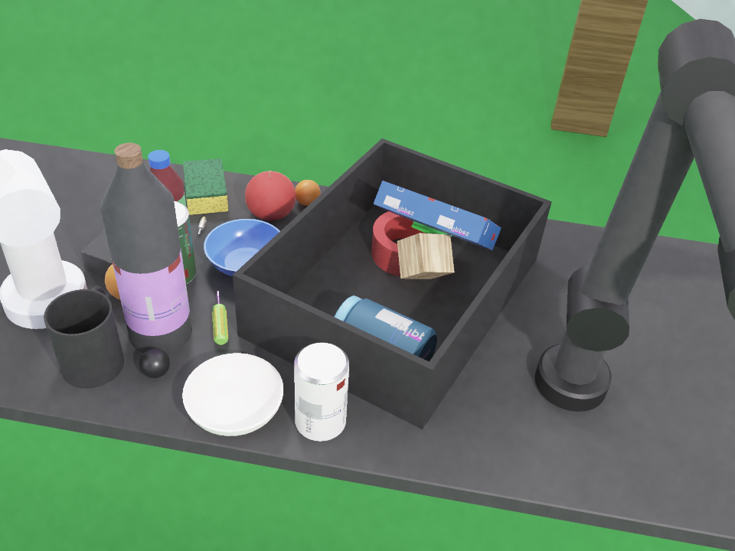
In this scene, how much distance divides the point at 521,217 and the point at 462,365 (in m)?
0.28

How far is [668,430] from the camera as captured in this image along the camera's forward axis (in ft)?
3.47

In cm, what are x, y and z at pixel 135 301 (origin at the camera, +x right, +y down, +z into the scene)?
(-30.3, 3.3, 103.4)

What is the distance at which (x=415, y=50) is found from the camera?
133.24 inches

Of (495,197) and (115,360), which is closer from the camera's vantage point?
(115,360)

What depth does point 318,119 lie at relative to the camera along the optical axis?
2.95 metres

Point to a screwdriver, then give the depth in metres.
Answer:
[220,323], 1.129 metres

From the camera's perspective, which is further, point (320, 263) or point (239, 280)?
point (320, 263)

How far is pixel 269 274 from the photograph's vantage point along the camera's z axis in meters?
1.13

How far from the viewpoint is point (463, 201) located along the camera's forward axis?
1.29 metres

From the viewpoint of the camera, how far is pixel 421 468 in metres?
0.99

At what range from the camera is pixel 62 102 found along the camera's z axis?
293.7 cm

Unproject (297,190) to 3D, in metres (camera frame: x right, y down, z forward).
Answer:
(-0.118, -0.143, 1.342)

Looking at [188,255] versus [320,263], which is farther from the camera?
[320,263]

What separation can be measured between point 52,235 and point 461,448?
24.38 inches

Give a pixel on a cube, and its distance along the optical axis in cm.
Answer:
(425,255), 114.2 cm

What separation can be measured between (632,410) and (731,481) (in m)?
0.15

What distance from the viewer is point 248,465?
1.85 m

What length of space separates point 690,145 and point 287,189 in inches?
26.40
